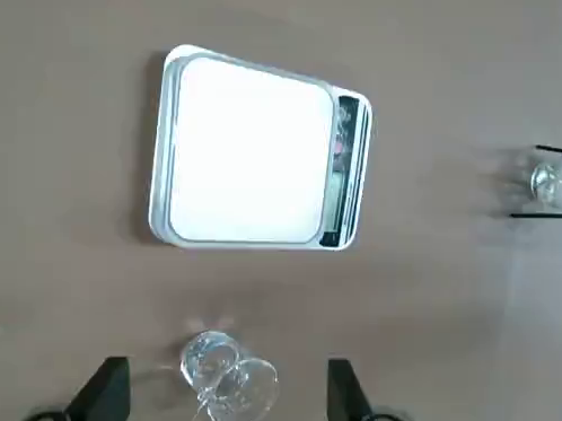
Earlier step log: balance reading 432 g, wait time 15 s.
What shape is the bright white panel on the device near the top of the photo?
It is roughly a square with rounded corners.
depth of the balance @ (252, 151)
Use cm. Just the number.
34.4
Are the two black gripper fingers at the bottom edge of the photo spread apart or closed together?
Spread apart
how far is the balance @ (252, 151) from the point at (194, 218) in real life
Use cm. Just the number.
6.9
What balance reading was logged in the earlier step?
432 g
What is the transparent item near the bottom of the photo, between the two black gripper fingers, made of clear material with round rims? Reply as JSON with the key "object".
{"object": "glass vessel"}
